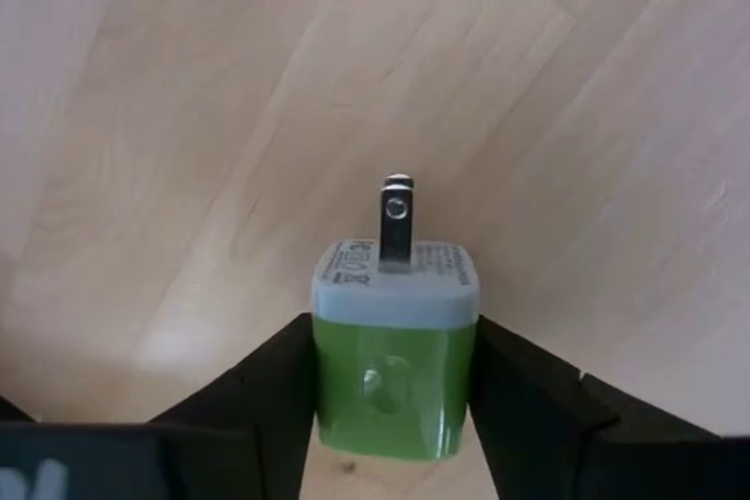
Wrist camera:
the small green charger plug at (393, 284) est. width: 1.2 inches
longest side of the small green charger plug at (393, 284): 2.2 inches
